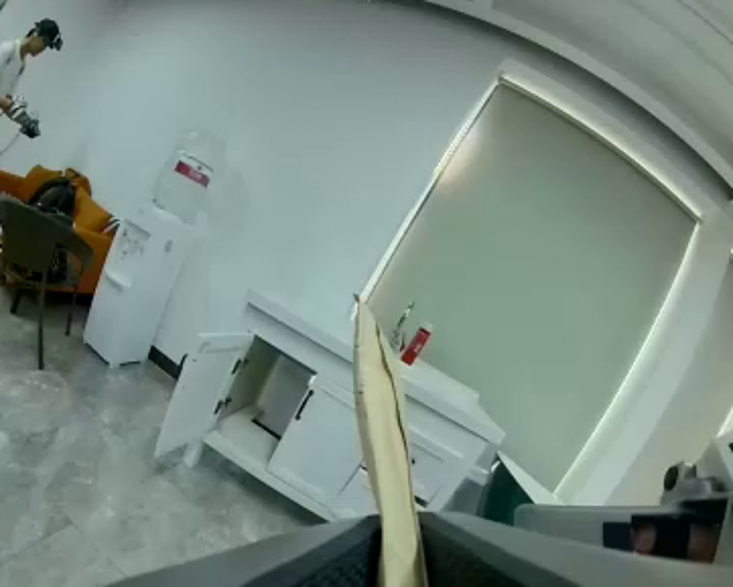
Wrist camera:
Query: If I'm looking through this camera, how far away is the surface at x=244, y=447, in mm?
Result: Depth: 1058 mm.
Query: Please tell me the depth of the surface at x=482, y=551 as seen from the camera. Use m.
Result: That's 0.058 m.
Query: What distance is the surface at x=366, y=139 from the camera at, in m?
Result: It's 1.640 m away.
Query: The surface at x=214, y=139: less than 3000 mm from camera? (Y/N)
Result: Y
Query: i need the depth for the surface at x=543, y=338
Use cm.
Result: 150.7 cm or so.
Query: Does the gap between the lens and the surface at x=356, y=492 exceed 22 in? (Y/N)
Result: Y
